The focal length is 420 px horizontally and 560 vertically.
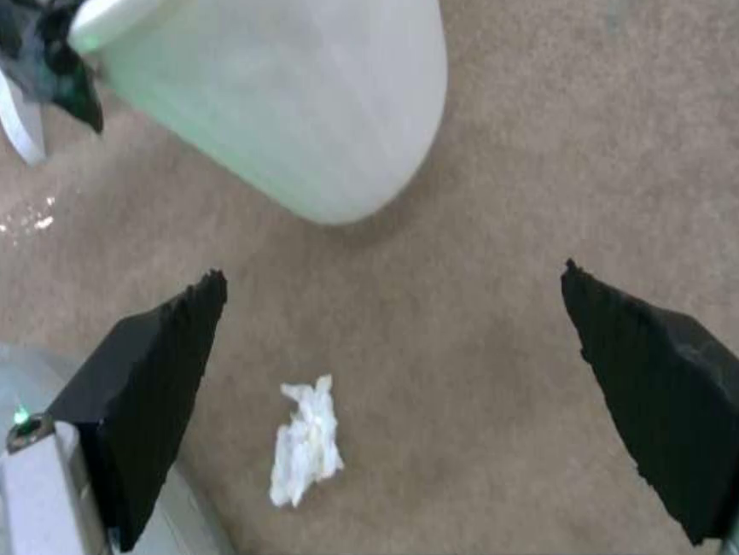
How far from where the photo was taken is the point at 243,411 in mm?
442

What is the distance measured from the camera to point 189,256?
50.9cm

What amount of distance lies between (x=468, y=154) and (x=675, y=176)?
21.5 centimetres

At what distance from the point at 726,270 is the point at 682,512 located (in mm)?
435

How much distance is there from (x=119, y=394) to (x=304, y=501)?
0.37 metres

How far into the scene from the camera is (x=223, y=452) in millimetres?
433

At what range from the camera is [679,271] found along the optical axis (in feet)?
1.36

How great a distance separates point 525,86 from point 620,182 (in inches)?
5.36

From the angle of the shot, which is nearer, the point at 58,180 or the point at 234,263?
the point at 234,263

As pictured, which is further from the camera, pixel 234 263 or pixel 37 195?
pixel 37 195

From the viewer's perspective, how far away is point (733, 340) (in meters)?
0.39

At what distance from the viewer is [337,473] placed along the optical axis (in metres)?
0.41

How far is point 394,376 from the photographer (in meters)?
0.43

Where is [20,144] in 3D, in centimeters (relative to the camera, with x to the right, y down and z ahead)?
(-50.8, -14.5, 59.4)

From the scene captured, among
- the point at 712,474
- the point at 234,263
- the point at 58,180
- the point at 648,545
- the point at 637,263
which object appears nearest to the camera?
the point at 712,474

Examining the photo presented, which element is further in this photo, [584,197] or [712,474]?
[584,197]

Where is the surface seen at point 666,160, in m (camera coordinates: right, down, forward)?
(0.318, -0.094, 0.448)

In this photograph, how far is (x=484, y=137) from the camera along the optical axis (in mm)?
490

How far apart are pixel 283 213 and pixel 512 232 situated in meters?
0.26

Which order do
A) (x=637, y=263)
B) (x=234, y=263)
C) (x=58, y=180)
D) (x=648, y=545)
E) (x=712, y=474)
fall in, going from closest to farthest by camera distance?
(x=712, y=474), (x=648, y=545), (x=637, y=263), (x=234, y=263), (x=58, y=180)

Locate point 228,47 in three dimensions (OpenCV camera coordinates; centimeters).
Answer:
(-6.8, -8.4, 20.0)

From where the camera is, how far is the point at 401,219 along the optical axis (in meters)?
0.48
